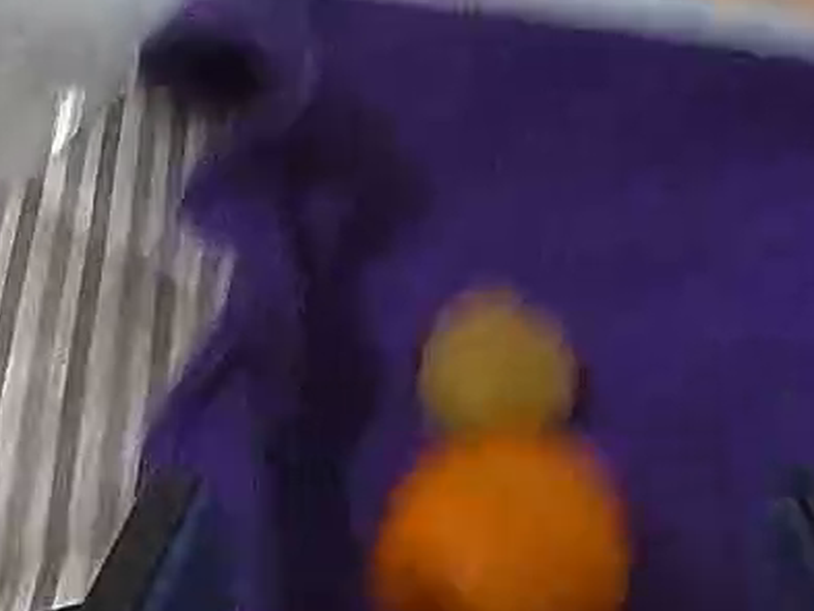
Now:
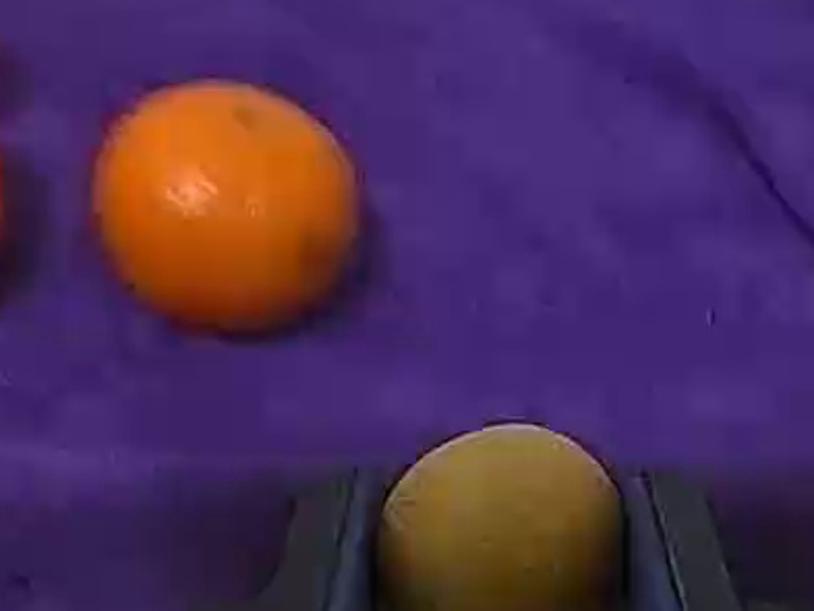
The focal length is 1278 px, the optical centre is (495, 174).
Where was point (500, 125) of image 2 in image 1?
out of view
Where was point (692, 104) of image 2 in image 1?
out of view
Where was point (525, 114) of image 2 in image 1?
out of view
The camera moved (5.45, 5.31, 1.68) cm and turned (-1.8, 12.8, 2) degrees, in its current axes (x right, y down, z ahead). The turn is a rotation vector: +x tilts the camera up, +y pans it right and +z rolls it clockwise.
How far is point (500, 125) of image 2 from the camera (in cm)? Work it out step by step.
Match in image 1: out of view, so can't triangulate
Estimated depth ≈ 26.9 cm
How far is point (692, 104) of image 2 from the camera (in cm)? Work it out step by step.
Match in image 1: out of view, so can't triangulate
Estimated depth ≈ 29.7 cm
